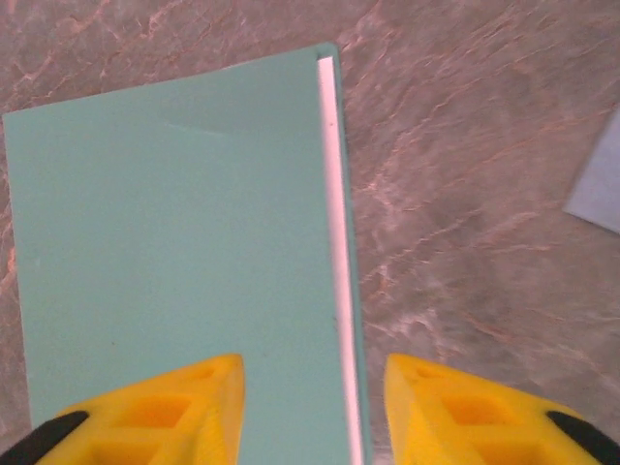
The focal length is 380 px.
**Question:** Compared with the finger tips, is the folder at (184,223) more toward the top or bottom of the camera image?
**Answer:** Top.

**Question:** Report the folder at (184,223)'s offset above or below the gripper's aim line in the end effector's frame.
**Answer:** 3 cm down.

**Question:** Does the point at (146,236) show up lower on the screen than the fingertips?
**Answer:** No.

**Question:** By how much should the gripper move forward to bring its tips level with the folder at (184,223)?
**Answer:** 15 cm.

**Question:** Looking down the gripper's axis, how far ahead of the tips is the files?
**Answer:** 12 cm.

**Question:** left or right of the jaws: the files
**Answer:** Right.

